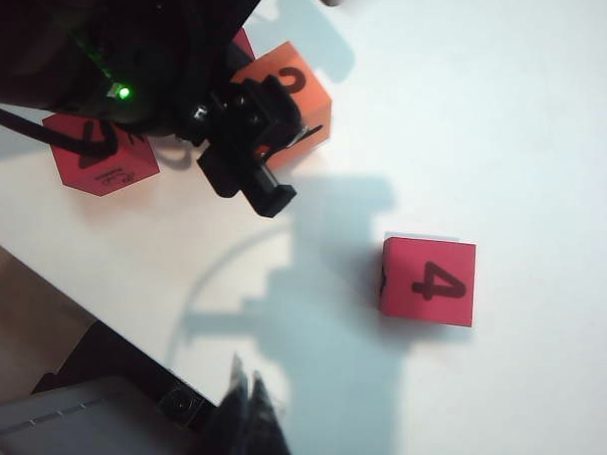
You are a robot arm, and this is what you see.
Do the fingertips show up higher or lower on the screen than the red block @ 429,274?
lower
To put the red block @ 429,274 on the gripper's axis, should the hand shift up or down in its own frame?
down
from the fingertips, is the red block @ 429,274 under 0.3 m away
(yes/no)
yes
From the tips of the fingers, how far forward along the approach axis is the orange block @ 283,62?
around 0.230 m
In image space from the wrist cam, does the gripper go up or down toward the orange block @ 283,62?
up
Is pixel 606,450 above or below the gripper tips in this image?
below
